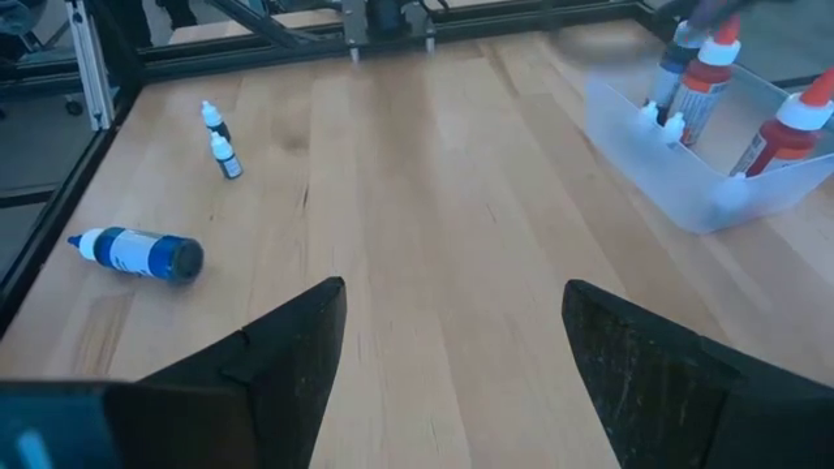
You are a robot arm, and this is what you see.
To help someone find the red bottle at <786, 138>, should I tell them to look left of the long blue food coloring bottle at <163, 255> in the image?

no

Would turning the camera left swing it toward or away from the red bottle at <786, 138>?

away from

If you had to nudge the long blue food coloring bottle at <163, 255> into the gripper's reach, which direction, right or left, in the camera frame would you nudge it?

right

